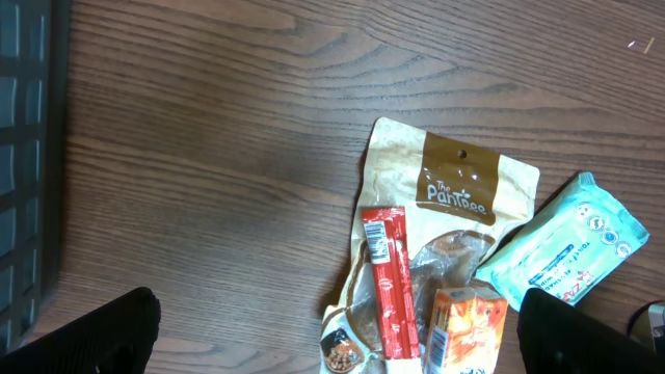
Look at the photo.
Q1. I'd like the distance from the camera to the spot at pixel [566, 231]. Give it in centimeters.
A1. 29.0

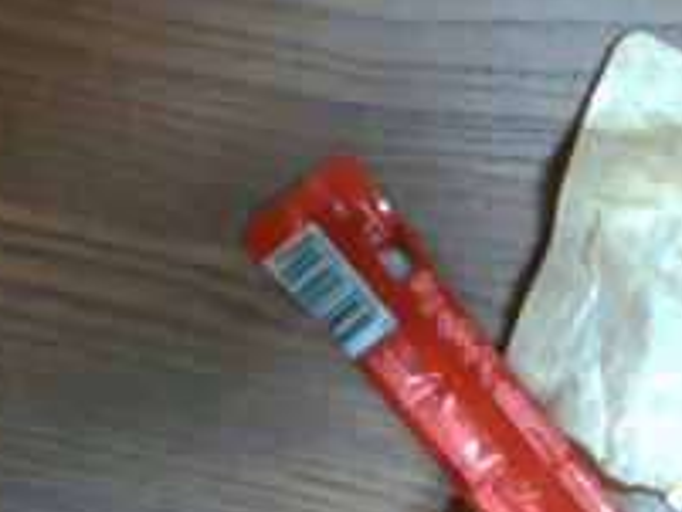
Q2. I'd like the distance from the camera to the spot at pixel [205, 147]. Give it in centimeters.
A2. 26.7

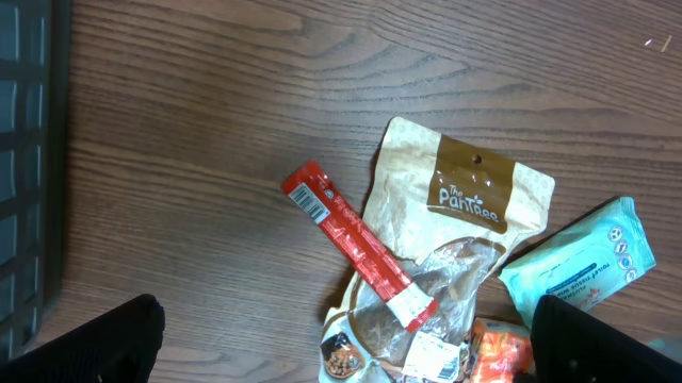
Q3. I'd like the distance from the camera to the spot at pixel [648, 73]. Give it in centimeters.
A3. 28.3

